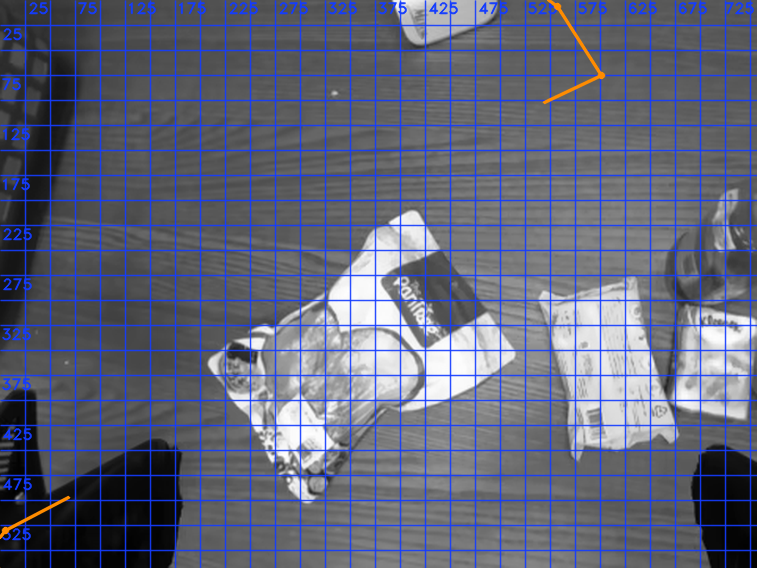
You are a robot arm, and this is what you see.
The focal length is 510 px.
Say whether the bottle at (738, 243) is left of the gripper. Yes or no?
no
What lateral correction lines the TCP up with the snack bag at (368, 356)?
left: 68 millimeters
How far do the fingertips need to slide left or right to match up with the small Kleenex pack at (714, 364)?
right: 190 millimeters
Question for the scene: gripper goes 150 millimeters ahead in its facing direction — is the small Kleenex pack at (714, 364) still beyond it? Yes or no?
yes
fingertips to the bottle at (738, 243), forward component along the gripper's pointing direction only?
191 millimeters
